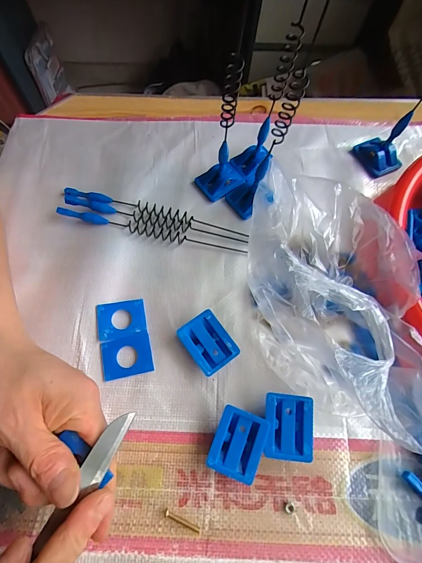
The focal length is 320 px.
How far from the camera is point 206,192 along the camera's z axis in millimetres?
329

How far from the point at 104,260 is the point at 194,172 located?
0.138 meters

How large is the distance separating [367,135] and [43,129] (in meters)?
0.377

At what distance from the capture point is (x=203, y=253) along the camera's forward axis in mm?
307

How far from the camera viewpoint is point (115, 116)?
0.366 metres

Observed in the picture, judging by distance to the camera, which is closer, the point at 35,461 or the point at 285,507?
the point at 35,461

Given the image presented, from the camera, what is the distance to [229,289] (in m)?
0.295

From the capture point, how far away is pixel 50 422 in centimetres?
19.0

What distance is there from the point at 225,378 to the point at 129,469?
0.321ft

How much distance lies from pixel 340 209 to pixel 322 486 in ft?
0.694

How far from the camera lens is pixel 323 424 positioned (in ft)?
0.861

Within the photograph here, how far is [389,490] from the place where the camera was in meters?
0.249

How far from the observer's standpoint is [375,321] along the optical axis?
0.238m

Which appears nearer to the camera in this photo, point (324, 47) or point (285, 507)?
point (285, 507)

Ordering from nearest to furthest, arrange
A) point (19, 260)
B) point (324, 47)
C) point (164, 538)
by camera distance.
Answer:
point (164, 538), point (19, 260), point (324, 47)

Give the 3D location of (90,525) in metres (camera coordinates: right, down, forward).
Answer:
(-0.069, 0.135, 0.179)

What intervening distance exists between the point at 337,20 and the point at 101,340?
1.148 meters

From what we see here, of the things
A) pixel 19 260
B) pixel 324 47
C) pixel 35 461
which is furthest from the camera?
pixel 324 47

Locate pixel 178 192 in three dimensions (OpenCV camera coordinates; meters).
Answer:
(-0.038, -0.096, 0.332)

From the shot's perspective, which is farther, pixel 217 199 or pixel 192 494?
pixel 217 199

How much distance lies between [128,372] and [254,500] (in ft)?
0.427

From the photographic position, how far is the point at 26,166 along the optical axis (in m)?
0.327

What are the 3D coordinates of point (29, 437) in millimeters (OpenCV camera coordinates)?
(-105, 88, 177)
